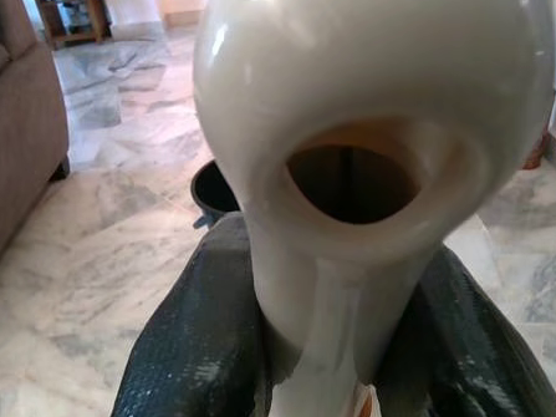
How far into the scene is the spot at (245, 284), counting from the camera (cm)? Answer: From the viewpoint of this photo, the spot at (245, 284) is 7.0 cm away.
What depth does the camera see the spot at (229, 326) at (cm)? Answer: Measured from the camera, the spot at (229, 326) is 6.4 cm away.
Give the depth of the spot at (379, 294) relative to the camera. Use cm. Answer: The spot at (379, 294) has a depth from the camera of 6.2 cm.
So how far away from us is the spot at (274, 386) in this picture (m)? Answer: The depth of the spot at (274, 386) is 0.082 m.
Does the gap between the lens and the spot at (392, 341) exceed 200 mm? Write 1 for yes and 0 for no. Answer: 0
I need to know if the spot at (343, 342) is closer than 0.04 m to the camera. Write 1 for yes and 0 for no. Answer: 0
